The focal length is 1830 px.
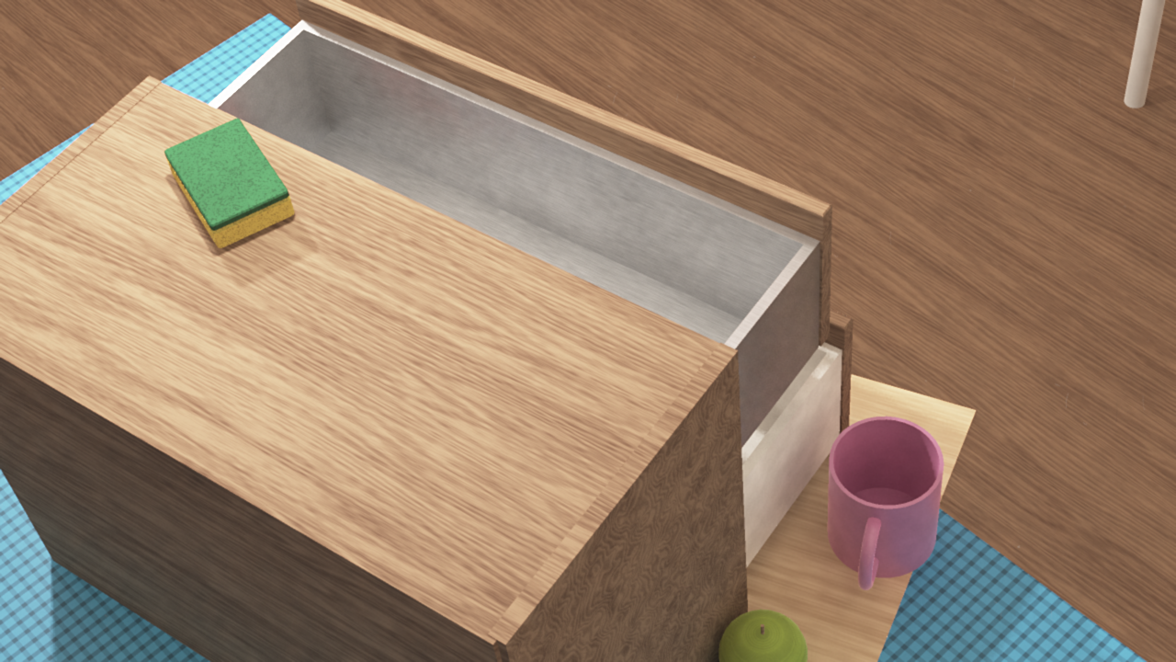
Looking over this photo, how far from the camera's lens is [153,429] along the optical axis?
111.8 centimetres

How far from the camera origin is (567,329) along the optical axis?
1.140 meters

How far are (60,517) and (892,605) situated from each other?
62.0cm

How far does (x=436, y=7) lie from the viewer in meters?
2.786

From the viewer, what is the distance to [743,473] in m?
1.294

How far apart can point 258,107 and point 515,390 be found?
0.413m

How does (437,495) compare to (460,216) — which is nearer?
(437,495)

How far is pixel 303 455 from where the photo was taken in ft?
3.594

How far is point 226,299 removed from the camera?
1182 mm

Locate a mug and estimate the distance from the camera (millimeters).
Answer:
[887,478], 1411 millimeters

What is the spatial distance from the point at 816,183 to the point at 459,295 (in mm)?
1384

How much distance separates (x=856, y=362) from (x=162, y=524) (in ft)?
4.061

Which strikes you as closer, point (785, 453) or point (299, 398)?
point (299, 398)

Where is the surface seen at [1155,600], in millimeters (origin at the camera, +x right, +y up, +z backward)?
(631, -300, -2030)

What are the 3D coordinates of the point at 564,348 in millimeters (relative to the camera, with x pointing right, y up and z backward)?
(-15, -11, -1131)

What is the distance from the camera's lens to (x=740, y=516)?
1.248 metres

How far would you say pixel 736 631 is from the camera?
4.249 ft

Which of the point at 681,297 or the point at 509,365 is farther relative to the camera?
the point at 681,297
